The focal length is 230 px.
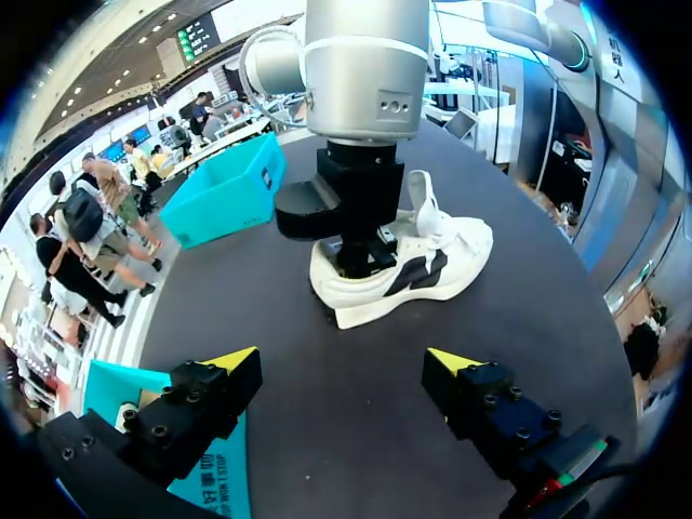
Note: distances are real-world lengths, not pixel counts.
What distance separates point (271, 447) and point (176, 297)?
1.336 feet

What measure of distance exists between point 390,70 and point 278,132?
2.663 metres

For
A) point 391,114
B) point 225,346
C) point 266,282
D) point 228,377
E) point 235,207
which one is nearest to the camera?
point 228,377

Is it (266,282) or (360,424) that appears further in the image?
(266,282)

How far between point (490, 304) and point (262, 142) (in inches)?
32.18

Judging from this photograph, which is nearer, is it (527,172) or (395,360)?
(395,360)

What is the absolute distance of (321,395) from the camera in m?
0.258

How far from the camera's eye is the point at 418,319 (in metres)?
0.299

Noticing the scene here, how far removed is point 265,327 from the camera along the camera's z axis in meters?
0.342

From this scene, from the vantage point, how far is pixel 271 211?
1.815 ft

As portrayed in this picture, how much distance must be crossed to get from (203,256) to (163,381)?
38.1cm

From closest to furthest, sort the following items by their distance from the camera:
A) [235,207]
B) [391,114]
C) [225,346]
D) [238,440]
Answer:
1. [391,114]
2. [238,440]
3. [225,346]
4. [235,207]

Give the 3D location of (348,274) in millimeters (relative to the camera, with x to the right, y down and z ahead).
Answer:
(6, 11, 273)

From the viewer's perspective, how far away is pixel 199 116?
302.8 centimetres

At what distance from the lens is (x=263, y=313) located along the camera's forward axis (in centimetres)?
36.1

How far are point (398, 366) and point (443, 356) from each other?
0.194 metres

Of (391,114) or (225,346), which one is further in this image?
(225,346)

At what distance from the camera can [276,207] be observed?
0.610 ft

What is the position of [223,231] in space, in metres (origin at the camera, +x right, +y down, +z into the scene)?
(-0.314, -0.086, 0.534)

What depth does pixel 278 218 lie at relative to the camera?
191 millimetres

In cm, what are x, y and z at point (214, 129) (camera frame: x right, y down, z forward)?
(-203.3, -214.1, 271.6)

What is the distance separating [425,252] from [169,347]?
500 mm

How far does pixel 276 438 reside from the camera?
224mm
